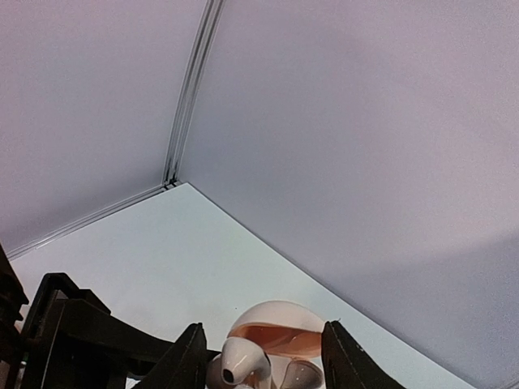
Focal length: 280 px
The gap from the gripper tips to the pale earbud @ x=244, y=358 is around 14 millimetres.
